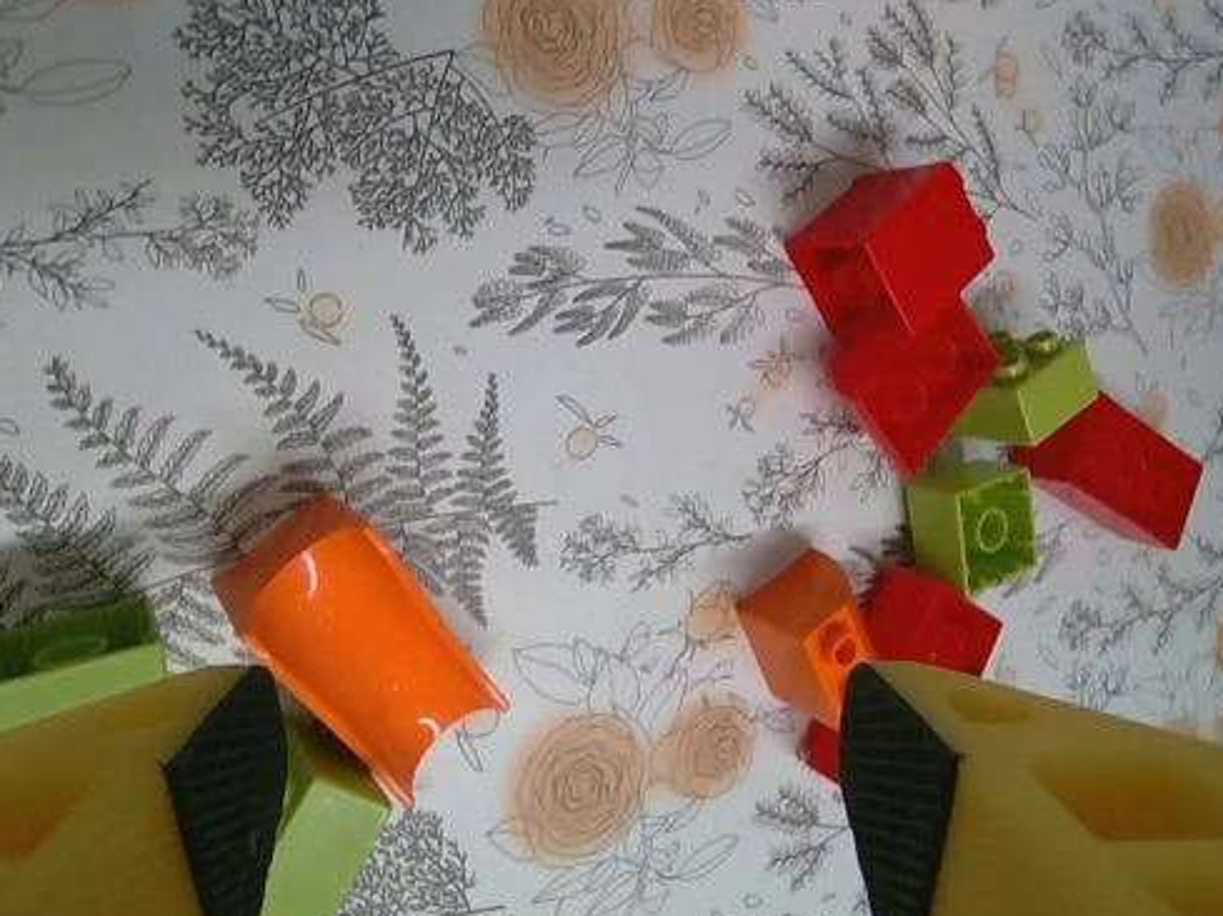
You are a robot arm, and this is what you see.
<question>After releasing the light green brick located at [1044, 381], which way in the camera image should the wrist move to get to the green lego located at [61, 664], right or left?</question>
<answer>left</answer>
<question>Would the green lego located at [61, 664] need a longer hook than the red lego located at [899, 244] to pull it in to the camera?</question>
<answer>no</answer>
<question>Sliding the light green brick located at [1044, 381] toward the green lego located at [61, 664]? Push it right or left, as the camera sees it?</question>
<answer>left</answer>
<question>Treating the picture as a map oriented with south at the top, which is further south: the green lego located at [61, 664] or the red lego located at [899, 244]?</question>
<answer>the red lego</answer>
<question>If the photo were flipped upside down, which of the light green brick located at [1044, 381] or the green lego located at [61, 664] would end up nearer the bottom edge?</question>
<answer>the light green brick</answer>
